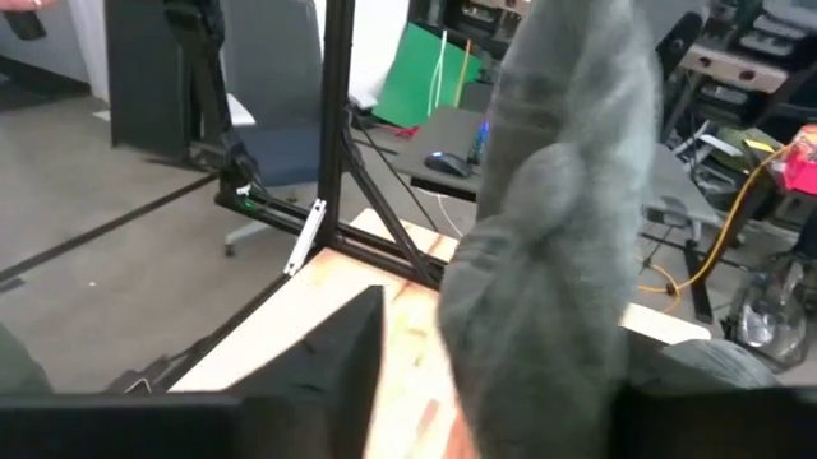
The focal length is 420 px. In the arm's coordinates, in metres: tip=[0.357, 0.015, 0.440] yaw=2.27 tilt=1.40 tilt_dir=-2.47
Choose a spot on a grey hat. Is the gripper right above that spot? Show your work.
Grey hat: at (562, 255)
Going straight down, the gripper lands at: (456, 299)
Error right in the picture ≈ 0.009 m
Error up in the picture ≈ -0.027 m (measured in the arm's xy plane; from this camera angle, the point appears above the landing spot)
Picture right, in the arm's axes = (cos(yaw), sin(yaw)) = (cos(2.27), sin(2.27)) = (-0.644, 0.765)
Picture up, in the arm's axes = (-sin(yaw), cos(yaw)) = (-0.765, -0.644)
Move = error right · picture right + error up · picture up = 0.009 · (-0.644, 0.765) + (-0.027) · (-0.765, -0.644) = (0.015, 0.024) m
New position = tip + move = (0.357, 0.015) + (0.015, 0.024) = (0.372, 0.039) m
Distance to move = √(0.015² + 0.024²) = 0.028 m
Lined up (within 0.02 m)? 0.028 ≥ 0.02, so no
